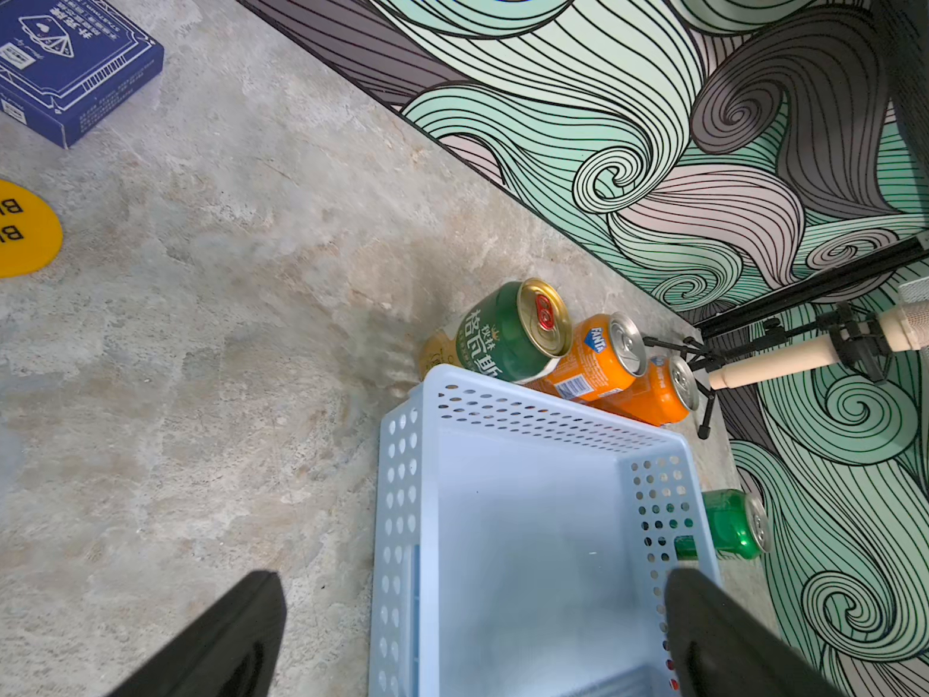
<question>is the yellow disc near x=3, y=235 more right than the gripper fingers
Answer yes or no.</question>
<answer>no</answer>
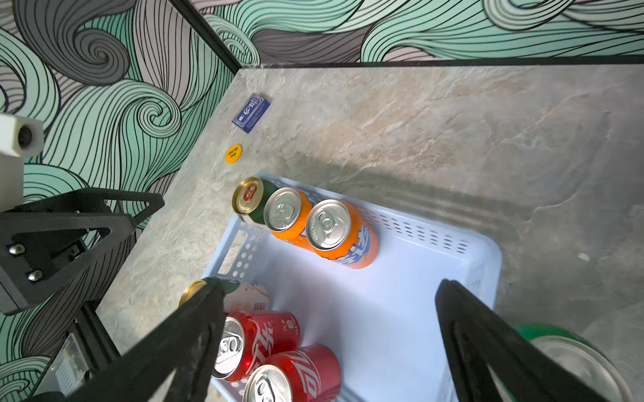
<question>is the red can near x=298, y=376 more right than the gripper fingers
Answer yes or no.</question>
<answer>no</answer>
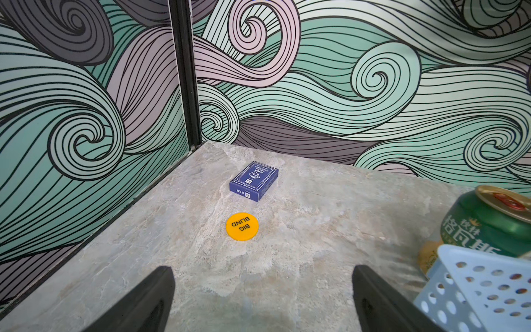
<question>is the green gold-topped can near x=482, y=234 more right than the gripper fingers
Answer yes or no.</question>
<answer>yes</answer>
